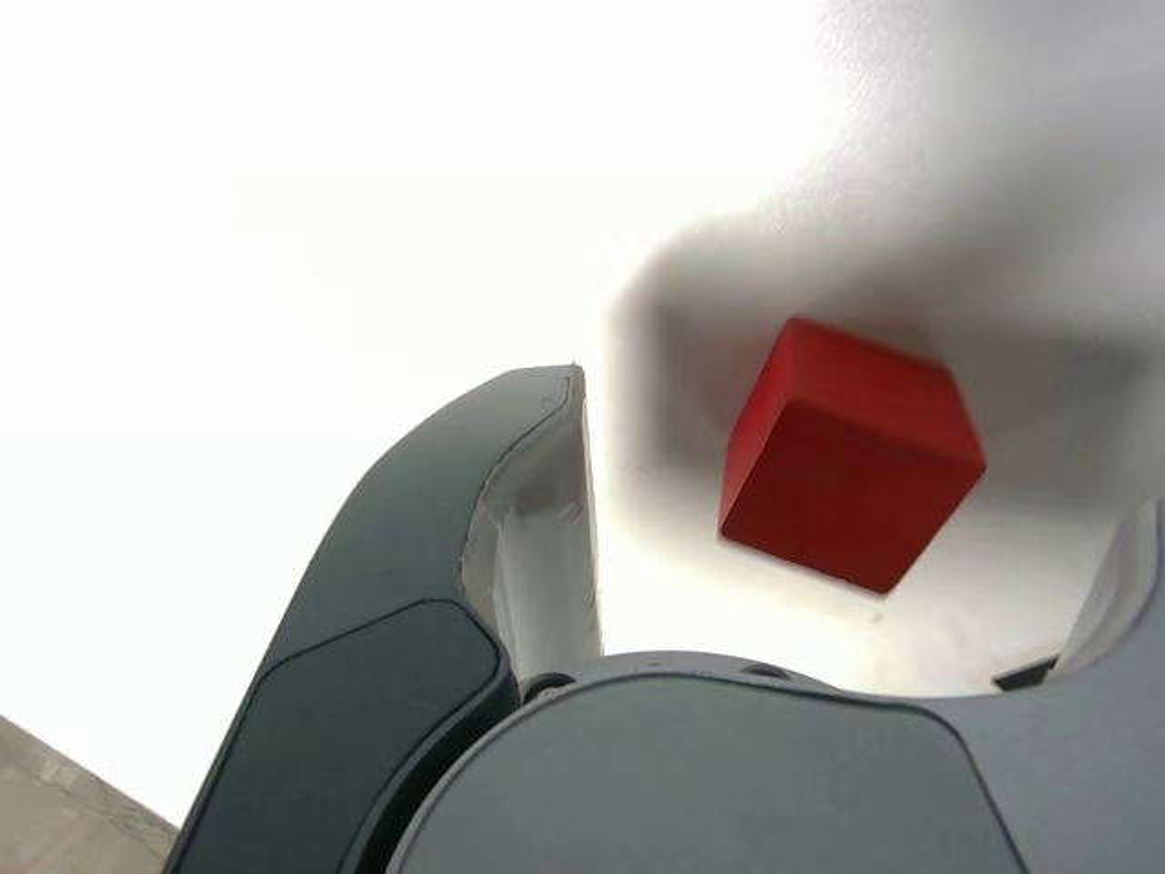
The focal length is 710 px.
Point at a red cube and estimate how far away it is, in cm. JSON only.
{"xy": [856, 454], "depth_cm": 14.1}
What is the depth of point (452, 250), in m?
0.183
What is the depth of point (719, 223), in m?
0.162
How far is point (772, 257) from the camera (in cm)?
16.3
